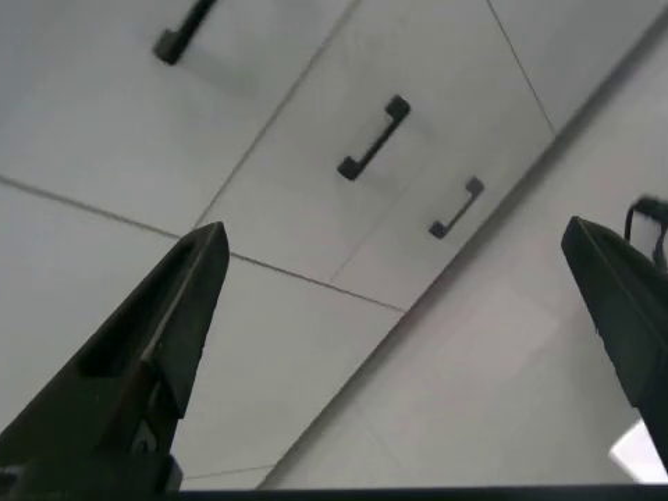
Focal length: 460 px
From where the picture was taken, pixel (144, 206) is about 418 millimeters away.
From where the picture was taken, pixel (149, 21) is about 339 millimeters away.
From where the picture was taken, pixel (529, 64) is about 594 millimeters away.
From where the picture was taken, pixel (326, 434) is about 942 millimeters away.
